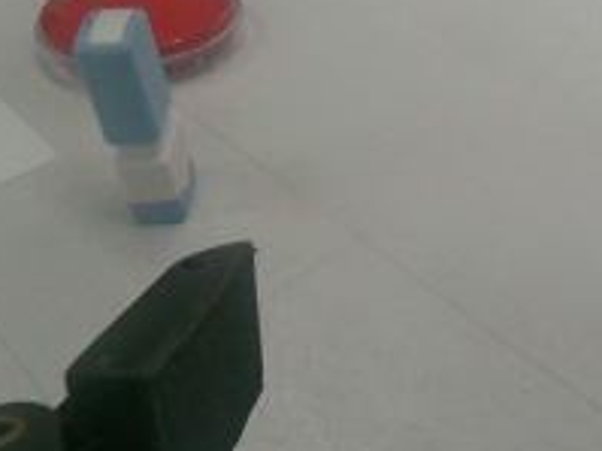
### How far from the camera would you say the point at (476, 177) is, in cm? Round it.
Approximately 22 cm.

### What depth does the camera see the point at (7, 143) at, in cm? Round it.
25 cm from the camera.

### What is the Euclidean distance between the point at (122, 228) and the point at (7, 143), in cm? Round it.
approx 7 cm

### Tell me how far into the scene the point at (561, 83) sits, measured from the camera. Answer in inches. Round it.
Depth: 10 in.

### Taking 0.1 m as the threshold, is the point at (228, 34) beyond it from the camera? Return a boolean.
True

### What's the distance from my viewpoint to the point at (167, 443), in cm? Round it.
That's 7 cm.

